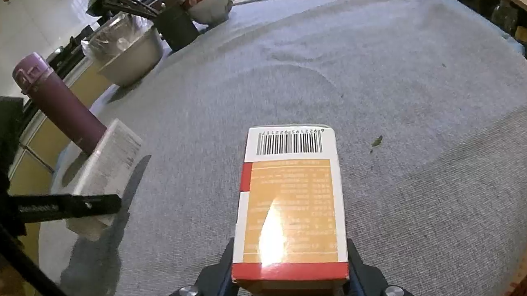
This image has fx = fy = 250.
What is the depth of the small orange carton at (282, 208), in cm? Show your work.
Actual size ≈ 4.2 cm
Opposite edges: (238, 210), (343, 206)
Size in the image = √((343 - 238)² + (210 - 206)²) = 105 px
Depth = focal length · actual size / size in the image = 250 · 4.2 / 105 = 10.0 cm
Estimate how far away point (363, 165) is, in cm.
16.4
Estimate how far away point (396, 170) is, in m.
0.153
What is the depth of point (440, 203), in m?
0.130
